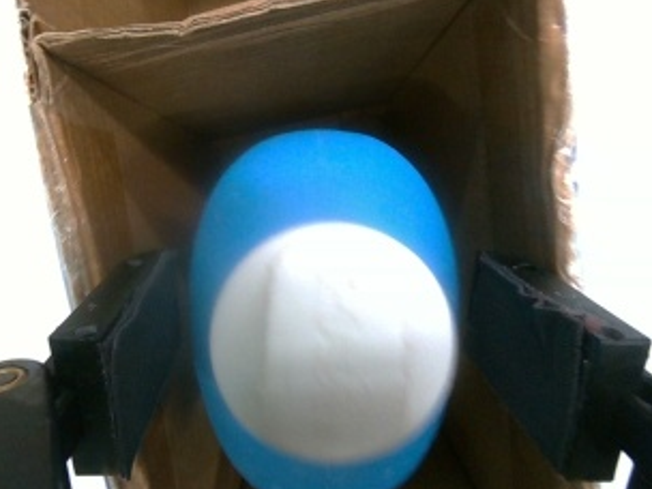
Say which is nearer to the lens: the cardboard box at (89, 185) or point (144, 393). point (144, 393)
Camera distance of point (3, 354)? 27.0 cm
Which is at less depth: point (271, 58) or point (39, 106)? point (39, 106)
